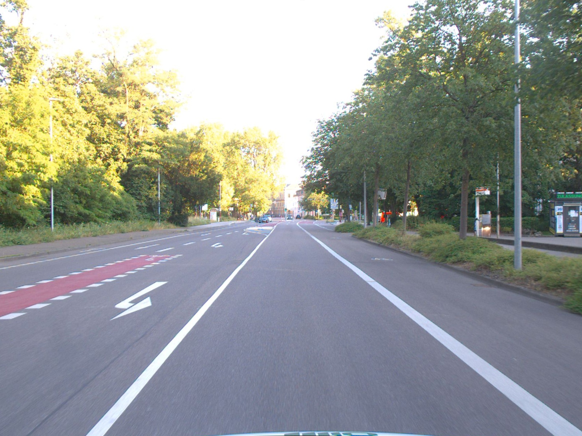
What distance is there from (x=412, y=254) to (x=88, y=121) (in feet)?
142

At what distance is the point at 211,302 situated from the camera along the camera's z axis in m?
9.98

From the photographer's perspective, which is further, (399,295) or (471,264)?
(471,264)

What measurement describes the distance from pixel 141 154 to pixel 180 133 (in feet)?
16.7

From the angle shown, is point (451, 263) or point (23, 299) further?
point (451, 263)

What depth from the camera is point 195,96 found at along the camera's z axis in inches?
2565

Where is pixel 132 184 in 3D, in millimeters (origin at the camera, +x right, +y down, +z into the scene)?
(-17073, -3492, 63713)

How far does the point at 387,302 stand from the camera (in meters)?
10.4

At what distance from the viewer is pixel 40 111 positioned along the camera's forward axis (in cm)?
3370

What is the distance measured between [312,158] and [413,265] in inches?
1750

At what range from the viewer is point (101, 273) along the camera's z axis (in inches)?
615

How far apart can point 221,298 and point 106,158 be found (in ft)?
199

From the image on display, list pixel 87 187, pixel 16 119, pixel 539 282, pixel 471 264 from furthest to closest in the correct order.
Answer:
pixel 87 187 → pixel 16 119 → pixel 471 264 → pixel 539 282

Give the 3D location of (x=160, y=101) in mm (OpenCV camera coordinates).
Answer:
(-14054, -12063, 63733)

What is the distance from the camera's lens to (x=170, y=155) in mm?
66416

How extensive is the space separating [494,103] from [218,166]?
59.3 m

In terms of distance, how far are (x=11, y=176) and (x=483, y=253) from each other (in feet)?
89.9

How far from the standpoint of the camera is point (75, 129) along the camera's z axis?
47.6m

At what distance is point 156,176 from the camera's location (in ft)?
219

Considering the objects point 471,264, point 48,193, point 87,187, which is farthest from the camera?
point 87,187

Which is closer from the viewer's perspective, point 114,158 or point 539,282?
point 539,282

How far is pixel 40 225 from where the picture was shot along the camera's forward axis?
36560 mm

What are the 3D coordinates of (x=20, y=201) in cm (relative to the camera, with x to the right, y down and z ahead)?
(-1580, -93, 3461)
